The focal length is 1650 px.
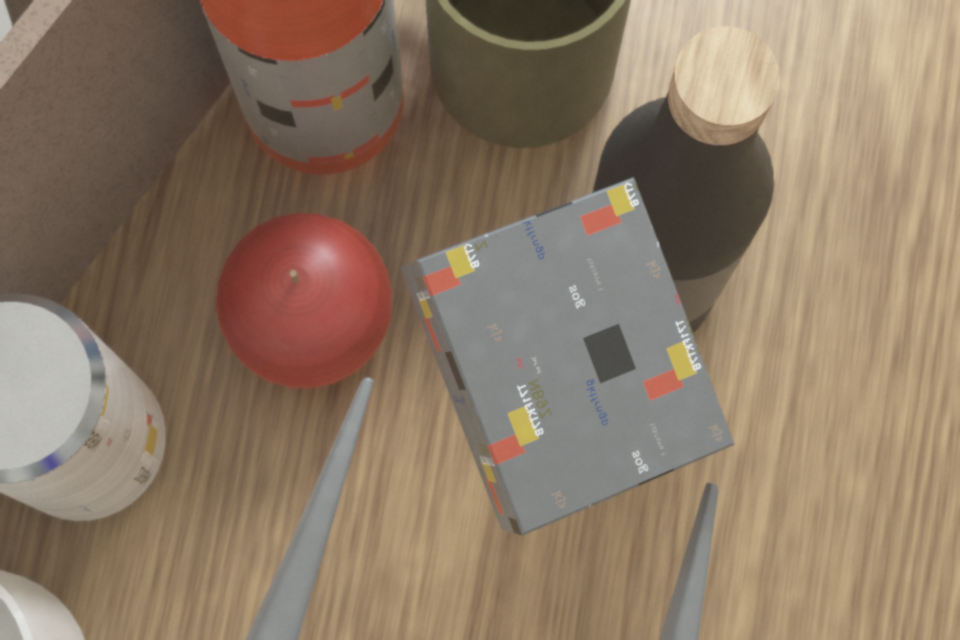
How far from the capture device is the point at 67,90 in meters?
0.58

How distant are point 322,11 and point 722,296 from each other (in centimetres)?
22.7

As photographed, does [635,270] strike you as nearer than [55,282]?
Yes

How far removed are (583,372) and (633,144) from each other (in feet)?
0.34

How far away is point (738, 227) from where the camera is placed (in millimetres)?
544

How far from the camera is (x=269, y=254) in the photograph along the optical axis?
631 millimetres

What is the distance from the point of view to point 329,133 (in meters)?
0.66

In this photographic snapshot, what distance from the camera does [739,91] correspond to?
1.536ft

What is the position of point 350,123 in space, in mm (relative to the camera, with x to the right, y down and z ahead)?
(-51, -78, 654)

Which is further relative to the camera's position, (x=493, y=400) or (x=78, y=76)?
(x=78, y=76)

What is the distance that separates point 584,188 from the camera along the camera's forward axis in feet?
2.31

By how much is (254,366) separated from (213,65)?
13.2 cm

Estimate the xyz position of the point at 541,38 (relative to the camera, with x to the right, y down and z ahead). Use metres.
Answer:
(0.027, -0.122, 0.715)

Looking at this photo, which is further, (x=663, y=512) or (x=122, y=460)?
(x=663, y=512)

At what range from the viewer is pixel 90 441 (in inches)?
22.18

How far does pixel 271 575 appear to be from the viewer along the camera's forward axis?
2.182ft

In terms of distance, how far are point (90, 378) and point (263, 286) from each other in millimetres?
91
